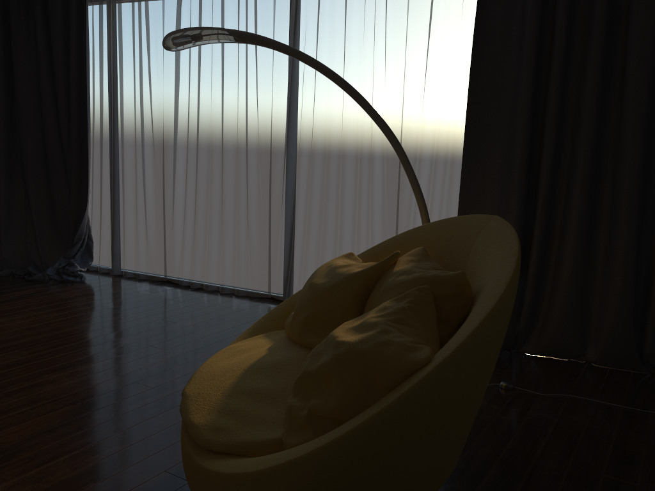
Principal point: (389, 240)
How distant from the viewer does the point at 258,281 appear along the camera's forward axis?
15.2ft

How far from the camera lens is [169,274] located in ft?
16.4

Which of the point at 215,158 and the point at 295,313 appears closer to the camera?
the point at 295,313

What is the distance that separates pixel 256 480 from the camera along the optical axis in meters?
1.37

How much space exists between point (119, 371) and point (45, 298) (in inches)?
72.1

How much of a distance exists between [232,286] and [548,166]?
111 inches

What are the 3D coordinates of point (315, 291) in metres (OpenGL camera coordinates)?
(-0.29, -0.21, -2.24)

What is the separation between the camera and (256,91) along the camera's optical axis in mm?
4401

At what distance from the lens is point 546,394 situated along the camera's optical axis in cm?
300

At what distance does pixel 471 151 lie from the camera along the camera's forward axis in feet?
11.4

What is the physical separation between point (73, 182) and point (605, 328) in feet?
15.0

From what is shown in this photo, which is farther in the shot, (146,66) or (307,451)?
(146,66)

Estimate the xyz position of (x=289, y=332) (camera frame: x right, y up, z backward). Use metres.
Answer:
(-0.41, -0.38, -2.29)

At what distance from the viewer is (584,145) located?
3202mm

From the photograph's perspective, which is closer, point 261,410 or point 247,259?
point 261,410

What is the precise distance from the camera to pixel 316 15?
4.20m

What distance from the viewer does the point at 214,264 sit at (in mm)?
4790

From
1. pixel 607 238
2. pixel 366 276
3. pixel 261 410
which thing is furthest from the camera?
pixel 607 238

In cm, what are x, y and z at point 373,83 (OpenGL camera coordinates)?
(-11, 111, -401)

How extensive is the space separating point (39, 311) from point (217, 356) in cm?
255

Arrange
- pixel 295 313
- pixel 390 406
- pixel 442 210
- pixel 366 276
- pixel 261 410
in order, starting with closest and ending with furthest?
pixel 390 406 < pixel 261 410 < pixel 366 276 < pixel 295 313 < pixel 442 210

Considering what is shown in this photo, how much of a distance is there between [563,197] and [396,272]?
5.66ft

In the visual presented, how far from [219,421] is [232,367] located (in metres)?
0.38
